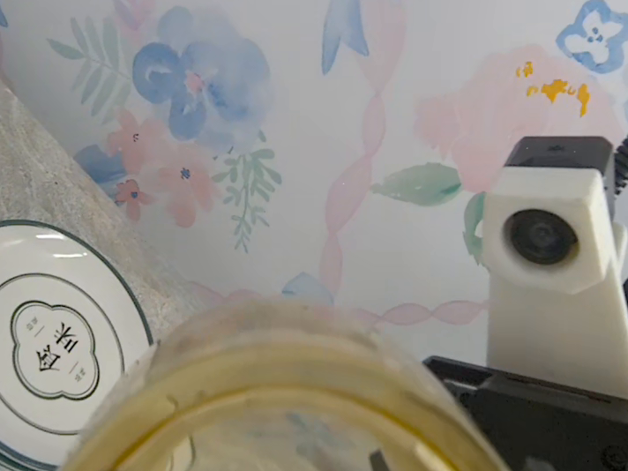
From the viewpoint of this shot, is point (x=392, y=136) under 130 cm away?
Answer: Yes
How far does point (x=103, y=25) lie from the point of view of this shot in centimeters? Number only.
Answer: 59
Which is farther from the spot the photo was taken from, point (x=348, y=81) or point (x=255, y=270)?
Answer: point (x=255, y=270)
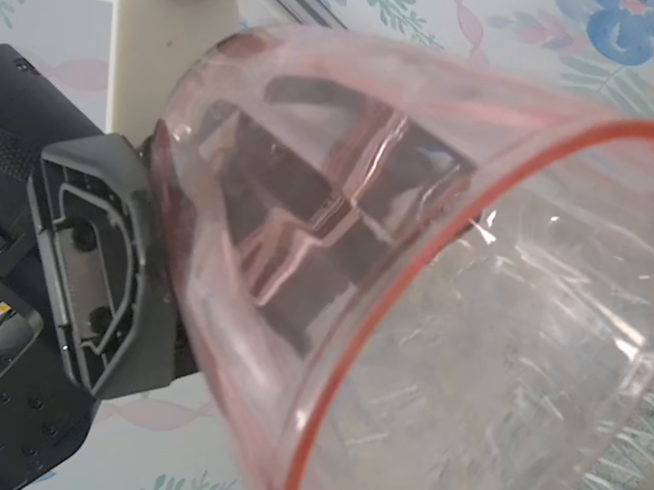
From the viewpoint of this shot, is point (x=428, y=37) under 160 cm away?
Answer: Yes
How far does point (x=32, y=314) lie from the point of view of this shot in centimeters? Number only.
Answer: 25
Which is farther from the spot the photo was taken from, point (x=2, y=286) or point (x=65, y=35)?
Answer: point (x=65, y=35)
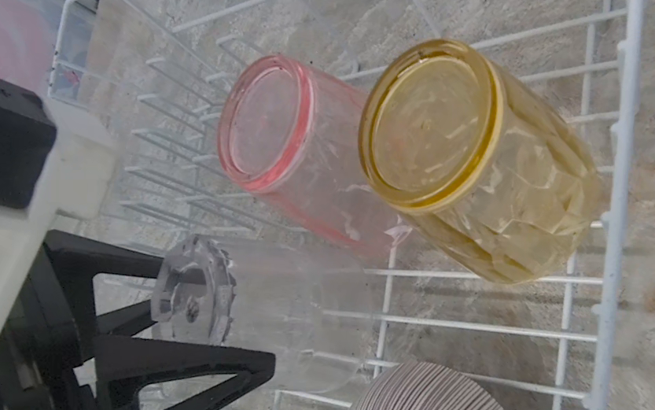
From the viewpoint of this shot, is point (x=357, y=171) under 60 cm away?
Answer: Yes
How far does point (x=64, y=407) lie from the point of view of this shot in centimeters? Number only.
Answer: 22
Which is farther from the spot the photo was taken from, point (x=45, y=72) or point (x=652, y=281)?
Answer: point (x=45, y=72)
